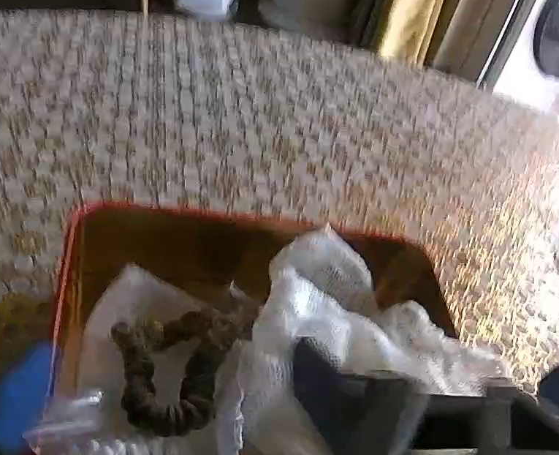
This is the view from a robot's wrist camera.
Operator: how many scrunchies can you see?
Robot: just one
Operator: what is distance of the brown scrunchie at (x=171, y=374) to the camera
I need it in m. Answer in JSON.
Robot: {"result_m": 0.194}
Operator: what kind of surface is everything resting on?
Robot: it's a light brownish-grey surface with a small repeating textured pattern.
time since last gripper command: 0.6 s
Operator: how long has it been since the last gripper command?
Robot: 0.6 seconds
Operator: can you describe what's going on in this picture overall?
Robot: an open container with a reddish rim holds some crumpled white cloth and a dark, bumpy ring-shaped item. it sits on a patterned surface, with blurry dark shapes in front at the bottom and a few partly visible things in the background.
